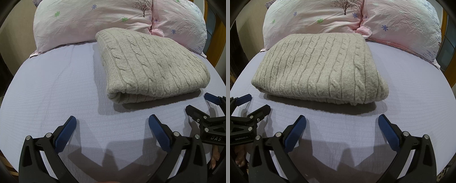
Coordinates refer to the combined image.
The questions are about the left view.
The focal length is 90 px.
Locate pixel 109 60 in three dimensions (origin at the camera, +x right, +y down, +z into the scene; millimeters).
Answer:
(-4, -40, 103)

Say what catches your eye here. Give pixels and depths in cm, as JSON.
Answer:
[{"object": "lavender bedsheet", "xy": [49, 91], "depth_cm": 13.4}]

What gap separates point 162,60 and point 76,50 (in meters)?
0.229

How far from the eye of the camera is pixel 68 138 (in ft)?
0.256

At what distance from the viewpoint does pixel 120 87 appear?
0.086m

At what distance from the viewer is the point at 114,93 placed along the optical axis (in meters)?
0.090

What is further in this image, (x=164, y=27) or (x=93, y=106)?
(x=164, y=27)

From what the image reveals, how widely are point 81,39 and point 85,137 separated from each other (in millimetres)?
305

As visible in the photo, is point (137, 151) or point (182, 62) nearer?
point (137, 151)

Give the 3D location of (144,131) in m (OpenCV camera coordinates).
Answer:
(0.040, 0.050, 0.098)

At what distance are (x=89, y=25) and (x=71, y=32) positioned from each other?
2.75 inches

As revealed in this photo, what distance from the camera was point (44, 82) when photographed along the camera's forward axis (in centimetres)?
14.7

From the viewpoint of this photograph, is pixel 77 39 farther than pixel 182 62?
Yes

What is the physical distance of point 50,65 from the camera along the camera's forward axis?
0.187 m

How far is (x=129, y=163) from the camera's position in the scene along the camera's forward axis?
0.075 metres

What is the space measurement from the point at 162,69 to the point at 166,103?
2.15 inches

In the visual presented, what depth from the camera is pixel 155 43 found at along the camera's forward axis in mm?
124

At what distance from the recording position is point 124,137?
3.73 inches
